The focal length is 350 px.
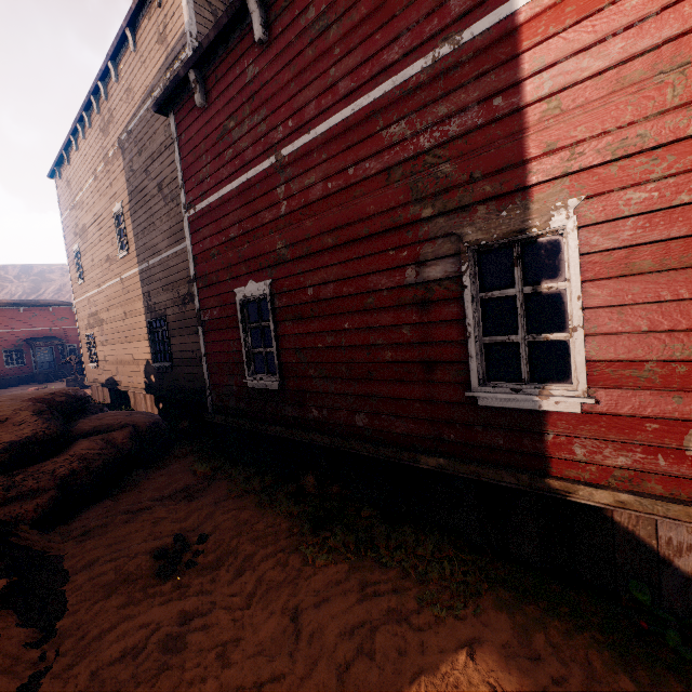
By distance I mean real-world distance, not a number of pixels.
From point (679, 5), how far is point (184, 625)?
239 inches

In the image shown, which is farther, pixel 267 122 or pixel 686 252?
pixel 267 122

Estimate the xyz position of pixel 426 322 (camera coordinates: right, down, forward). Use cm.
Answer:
(86, -25, 371)

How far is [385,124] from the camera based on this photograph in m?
3.74

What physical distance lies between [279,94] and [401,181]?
2.50m

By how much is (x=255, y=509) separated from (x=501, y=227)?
479 cm

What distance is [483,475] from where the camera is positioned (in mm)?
3391

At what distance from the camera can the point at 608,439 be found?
2.77 m

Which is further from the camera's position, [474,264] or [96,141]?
[96,141]

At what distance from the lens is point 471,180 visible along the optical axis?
3.23m

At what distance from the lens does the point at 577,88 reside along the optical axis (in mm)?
2652

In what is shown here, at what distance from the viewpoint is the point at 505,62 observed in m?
2.94

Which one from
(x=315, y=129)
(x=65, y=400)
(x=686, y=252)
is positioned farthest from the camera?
(x=65, y=400)

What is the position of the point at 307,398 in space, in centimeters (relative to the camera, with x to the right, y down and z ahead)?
(-57, 78, 513)

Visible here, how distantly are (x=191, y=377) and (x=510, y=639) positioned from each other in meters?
8.99

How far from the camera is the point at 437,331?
364 centimetres

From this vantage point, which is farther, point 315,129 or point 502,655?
point 315,129

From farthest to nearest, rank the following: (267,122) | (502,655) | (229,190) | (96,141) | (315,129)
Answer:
(96,141), (229,190), (267,122), (315,129), (502,655)

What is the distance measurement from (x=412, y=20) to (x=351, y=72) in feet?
2.66

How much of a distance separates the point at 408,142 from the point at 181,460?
7372 millimetres

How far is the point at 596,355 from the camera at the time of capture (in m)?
2.76

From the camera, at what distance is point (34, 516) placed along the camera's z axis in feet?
16.1

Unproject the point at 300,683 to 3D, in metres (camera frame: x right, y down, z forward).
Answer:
(-0.34, 2.48, 2.54)
